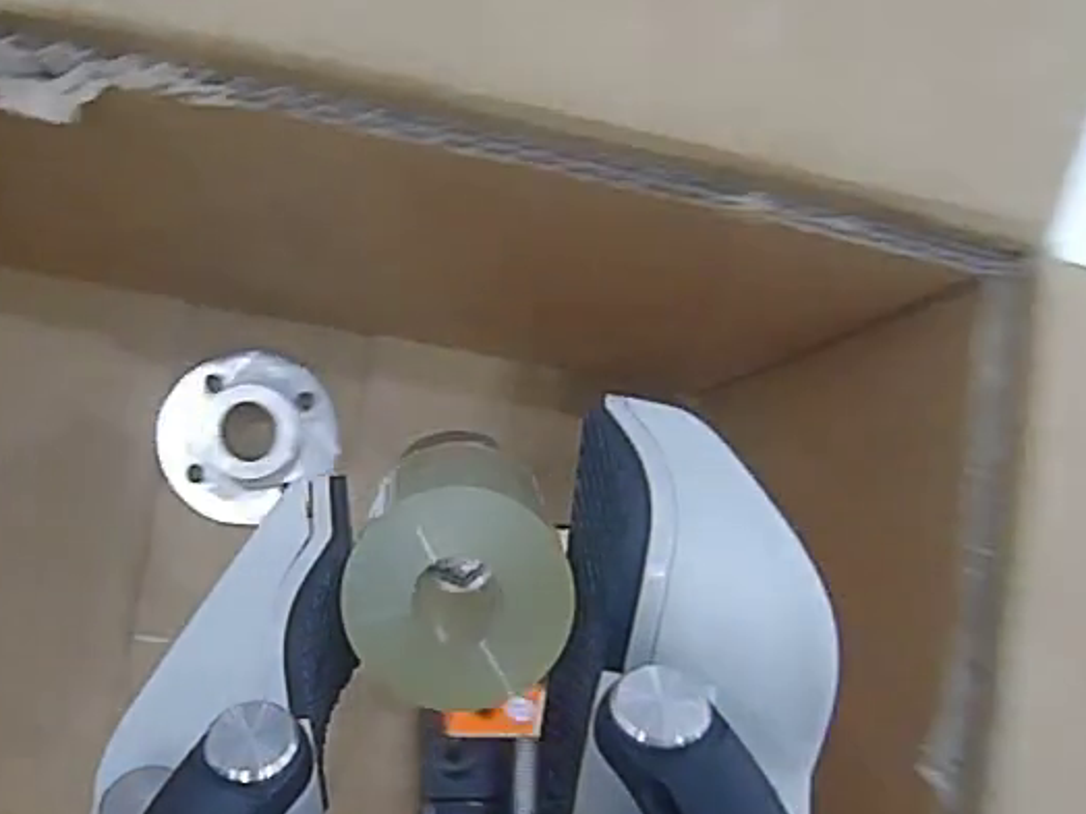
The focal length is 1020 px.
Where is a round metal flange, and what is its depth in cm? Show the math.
Location: (249, 423)
Edges: (171, 482), (318, 381)
Span in pixels = √((318 − 171)² + (482 − 381)²) = 178 px
Physical span ≈ 5.7 cm
Depth = focal length × physical span / span in pixels = 1020 × 5.7 / 178 = 32.7 cm
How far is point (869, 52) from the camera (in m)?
0.184
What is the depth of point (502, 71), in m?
0.181
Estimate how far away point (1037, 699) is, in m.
0.200
